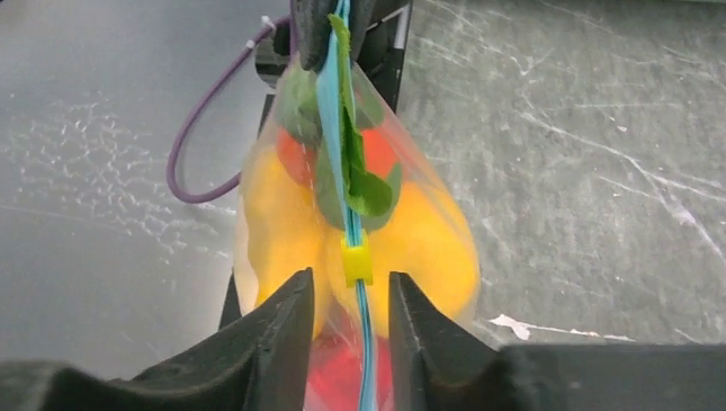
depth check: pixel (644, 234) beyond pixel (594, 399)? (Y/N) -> Y
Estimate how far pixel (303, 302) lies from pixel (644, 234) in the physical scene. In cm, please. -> 38.1 cm
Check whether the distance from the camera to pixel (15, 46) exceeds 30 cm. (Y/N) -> Y
